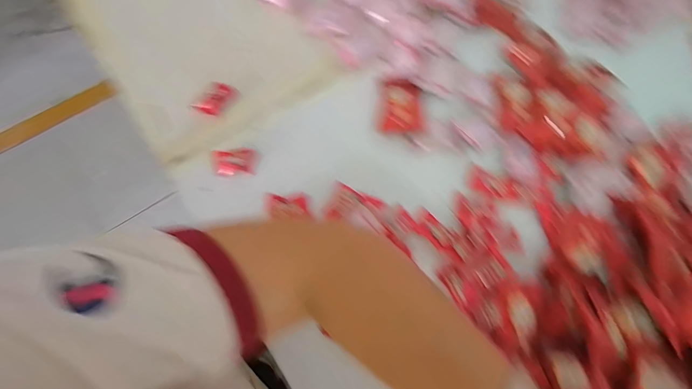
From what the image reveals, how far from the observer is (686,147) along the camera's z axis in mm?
356

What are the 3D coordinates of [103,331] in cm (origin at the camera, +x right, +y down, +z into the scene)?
(-9.8, 5.5, 13.0)

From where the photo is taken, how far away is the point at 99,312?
5.23 inches

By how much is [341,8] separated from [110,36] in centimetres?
143.0

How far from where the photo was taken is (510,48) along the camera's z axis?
0.386 m

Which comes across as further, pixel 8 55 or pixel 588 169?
pixel 8 55

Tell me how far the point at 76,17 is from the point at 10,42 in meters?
0.259

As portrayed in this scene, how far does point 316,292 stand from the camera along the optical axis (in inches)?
7.18

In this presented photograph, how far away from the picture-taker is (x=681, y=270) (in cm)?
29.7

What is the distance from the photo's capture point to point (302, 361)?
0.301 meters

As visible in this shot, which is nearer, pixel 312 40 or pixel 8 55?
pixel 312 40

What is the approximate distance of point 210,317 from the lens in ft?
0.494

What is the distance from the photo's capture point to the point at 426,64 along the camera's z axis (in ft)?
1.248

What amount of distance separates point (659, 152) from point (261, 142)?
0.441 m

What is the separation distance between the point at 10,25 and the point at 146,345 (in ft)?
5.845

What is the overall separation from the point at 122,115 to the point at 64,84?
0.334 m

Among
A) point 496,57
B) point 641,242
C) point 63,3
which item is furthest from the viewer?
point 63,3

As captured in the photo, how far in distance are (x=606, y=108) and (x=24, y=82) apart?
1.867 m

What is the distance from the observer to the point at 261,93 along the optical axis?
1.238 feet

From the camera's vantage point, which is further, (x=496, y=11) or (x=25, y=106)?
(x=25, y=106)

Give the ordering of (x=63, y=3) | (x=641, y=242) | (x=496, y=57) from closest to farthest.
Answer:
(x=641, y=242), (x=496, y=57), (x=63, y=3)

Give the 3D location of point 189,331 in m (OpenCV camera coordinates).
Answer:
(-0.071, 0.062, 0.145)

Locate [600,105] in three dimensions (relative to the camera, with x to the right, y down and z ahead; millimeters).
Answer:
(285, -100, 360)
